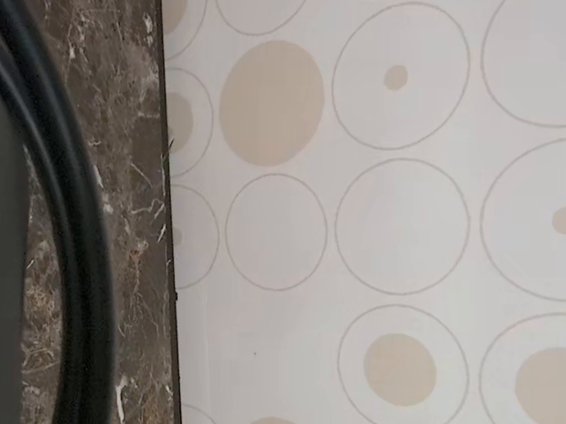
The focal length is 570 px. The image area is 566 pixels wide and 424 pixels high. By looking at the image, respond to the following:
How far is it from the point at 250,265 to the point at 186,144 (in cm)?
13.6

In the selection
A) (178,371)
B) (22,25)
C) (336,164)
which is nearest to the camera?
(22,25)

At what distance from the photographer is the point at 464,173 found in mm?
494

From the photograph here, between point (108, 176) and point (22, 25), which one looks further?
point (108, 176)

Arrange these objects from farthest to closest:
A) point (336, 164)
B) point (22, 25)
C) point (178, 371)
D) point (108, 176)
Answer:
point (178, 371) → point (336, 164) → point (108, 176) → point (22, 25)

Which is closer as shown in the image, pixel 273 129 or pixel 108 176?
pixel 108 176

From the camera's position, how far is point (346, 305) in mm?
534

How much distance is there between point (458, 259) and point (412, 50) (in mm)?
157

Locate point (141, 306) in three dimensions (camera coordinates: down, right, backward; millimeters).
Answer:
(84, -134, -524)

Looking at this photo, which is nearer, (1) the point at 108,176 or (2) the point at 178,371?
(1) the point at 108,176

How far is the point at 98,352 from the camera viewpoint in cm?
9.3

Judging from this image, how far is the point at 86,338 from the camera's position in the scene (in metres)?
0.092

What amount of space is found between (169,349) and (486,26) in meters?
0.362

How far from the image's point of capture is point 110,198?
0.496 meters

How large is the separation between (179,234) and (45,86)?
52.5cm

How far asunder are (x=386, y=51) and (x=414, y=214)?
0.125m

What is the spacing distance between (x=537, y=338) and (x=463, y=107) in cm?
16.9

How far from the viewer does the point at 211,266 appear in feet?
1.944

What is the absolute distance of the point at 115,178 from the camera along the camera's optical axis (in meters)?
0.503

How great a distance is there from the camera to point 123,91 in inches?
20.42

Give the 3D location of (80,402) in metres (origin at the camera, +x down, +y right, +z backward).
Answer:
(0.030, -0.034, -0.090)

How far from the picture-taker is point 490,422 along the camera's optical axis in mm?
484

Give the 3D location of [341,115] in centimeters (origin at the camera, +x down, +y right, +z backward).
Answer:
(-7.4, 4.2, -53.5)
